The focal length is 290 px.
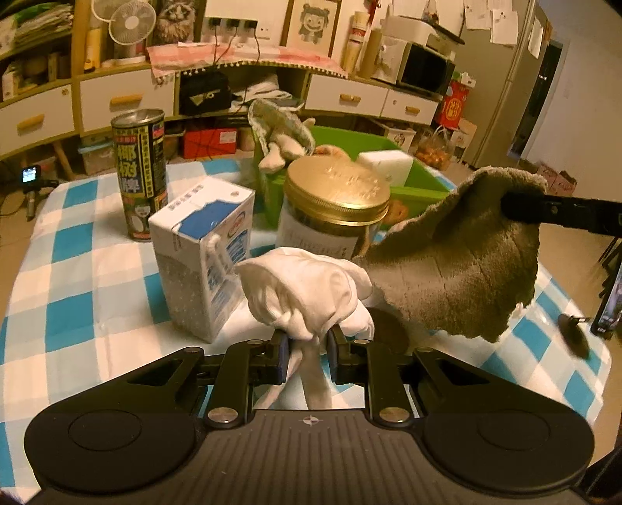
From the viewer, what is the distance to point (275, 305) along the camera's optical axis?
0.428 ft

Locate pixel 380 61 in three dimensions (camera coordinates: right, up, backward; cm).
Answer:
(36.5, 104.0, -121.5)

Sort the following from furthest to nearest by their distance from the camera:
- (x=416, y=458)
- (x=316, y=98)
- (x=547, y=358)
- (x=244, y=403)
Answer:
(x=316, y=98)
(x=547, y=358)
(x=244, y=403)
(x=416, y=458)

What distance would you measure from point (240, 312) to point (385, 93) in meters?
1.414

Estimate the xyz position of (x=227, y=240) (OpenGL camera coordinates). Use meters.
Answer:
(-0.052, 0.014, -0.176)

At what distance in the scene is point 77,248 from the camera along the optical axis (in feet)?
0.778

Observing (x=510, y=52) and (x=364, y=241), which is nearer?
(x=364, y=241)

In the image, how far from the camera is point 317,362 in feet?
0.436

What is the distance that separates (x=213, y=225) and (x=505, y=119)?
87.93 inches

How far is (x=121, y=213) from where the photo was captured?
290 millimetres

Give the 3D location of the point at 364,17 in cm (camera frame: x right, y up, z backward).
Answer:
(28.3, 128.3, -109.7)

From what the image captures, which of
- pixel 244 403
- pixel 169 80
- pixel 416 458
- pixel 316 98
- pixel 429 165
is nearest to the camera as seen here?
pixel 416 458

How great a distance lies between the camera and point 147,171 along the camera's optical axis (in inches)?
8.76

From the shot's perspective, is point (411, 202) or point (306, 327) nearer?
point (306, 327)

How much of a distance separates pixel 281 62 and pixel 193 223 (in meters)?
1.090

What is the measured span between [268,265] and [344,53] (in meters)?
1.588

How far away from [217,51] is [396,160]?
2.916 ft

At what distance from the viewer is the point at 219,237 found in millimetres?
158

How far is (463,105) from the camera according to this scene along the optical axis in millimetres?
1560

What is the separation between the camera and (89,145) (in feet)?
2.541

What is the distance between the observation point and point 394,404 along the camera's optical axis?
0.063 meters

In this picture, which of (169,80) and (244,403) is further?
(169,80)

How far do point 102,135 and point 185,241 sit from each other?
1.050 m
